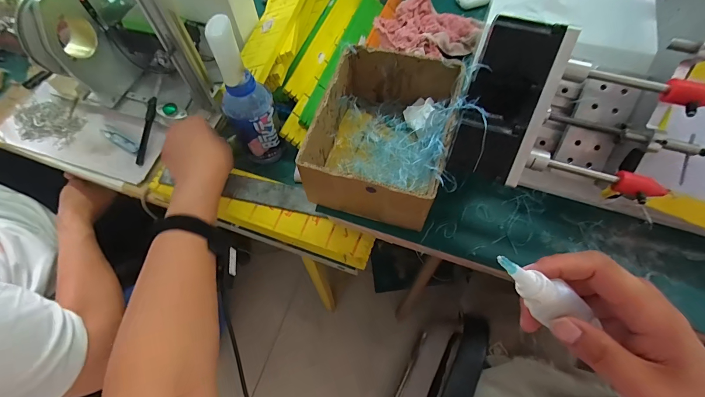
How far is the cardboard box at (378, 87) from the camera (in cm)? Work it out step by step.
Opposite edges: (394, 52), (356, 215)
Physical size ≈ 21.2 cm
Size in the image = √((394 − 356)² + (215 − 52)²) = 167 px
Focal length ≈ 340 px
Depth = focal length × physical size ÷ size in the image = 340 × 21.2 ÷ 167 = 43.2 cm
